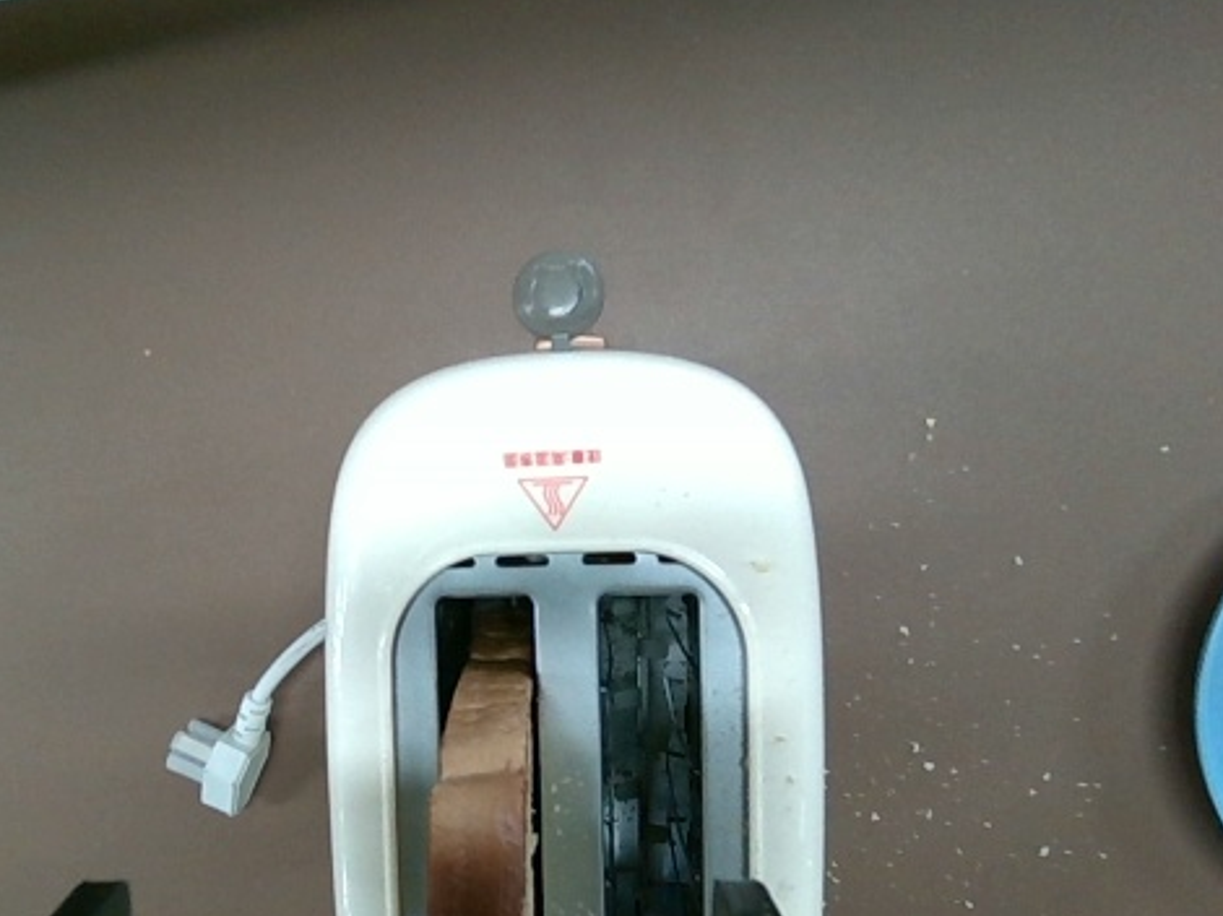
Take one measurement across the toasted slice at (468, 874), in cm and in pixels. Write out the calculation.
Physical size: about 1.9 cm
Endpoints: (428, 874), (532, 874)
Size in pixels = 532 - 428 = 104 px
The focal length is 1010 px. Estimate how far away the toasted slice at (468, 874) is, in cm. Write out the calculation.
Depth = focal length * physical size / size in pixels = 1010 * 1.9 / 104 = 18.5 cm
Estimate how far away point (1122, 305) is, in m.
0.386
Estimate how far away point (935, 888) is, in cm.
40.7
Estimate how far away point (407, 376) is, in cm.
41.5
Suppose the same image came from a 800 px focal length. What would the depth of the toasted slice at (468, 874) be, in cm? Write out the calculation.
Depth = focal length * physical size / size in pixels = 800 * 1.9 / 104 = 14.6 cm
